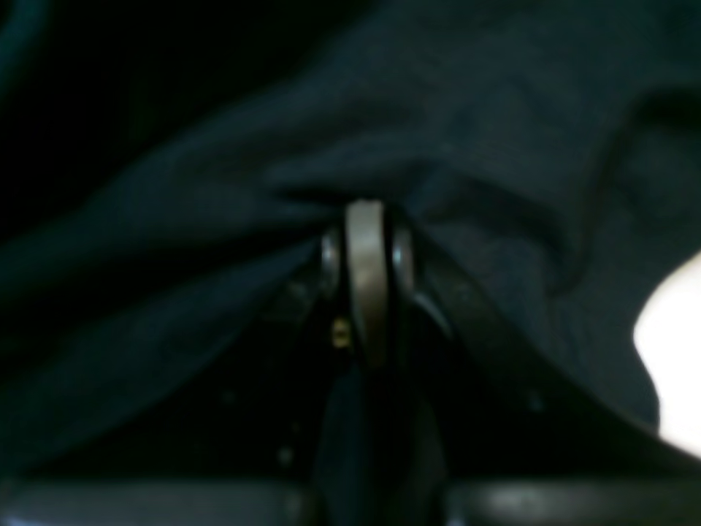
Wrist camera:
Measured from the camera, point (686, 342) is eleven centimetres away.
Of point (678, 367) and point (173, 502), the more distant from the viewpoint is point (678, 367).
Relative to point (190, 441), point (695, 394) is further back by six centimetres.
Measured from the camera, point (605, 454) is five centimetres away.
